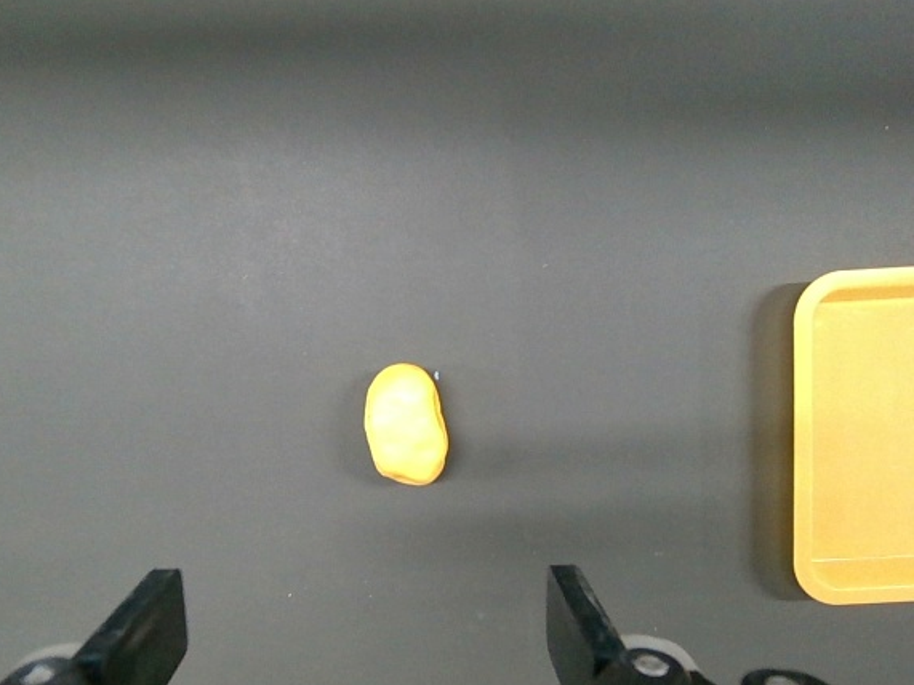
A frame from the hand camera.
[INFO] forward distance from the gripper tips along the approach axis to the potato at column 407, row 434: 29 centimeters.
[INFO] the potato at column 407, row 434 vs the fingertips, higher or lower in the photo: Higher.
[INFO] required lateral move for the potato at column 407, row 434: Right.
